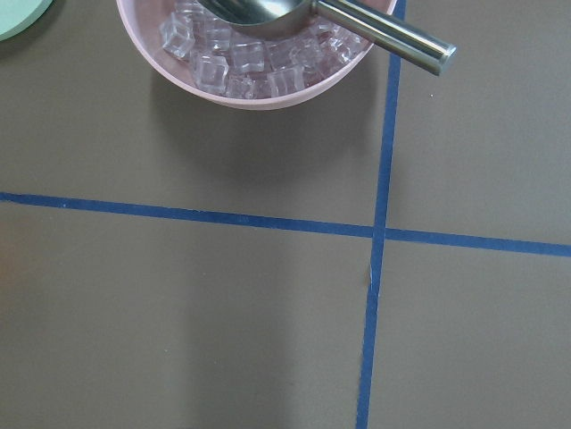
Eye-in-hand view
How far is it from point 456,56 over to point 255,32? (in m) Number only. -> 0.190
From point 25,237, how far is point 56,154? (in m) Number only. -> 0.083
How far from the camera would you say point 476,195 is? (in m) Number only. -> 0.359
What is the depth value of point 25,237? (in m) Number only. -> 0.384
how far is it point 109,245 to point 476,195
(in m) Number only. -> 0.332
